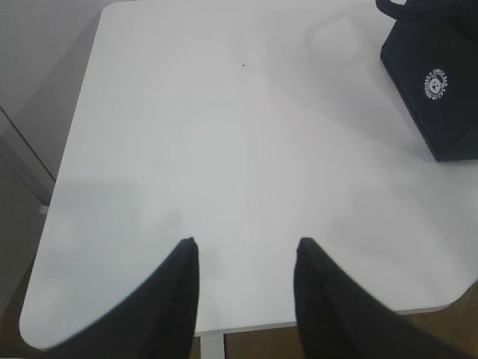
Query: Quick sanity check: is the white logo at pixel column 437, row 80 closer than 22 centimeters to the end effector tips?
Result: nope
